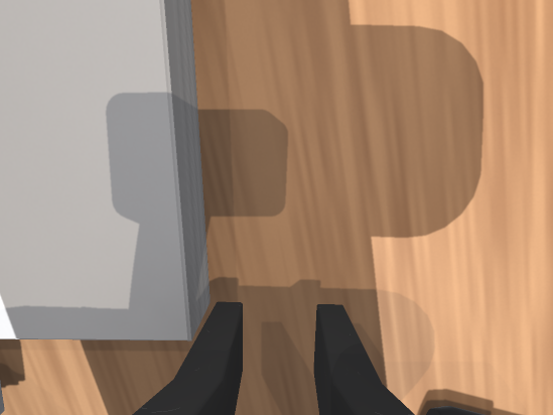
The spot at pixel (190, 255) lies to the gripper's left.
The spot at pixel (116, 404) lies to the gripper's left.
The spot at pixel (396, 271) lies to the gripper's right.
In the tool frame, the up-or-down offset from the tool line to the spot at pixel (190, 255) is 22 millimeters up.
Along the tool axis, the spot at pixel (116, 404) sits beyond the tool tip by 23 millimeters.
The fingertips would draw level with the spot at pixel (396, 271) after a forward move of 21 millimeters.
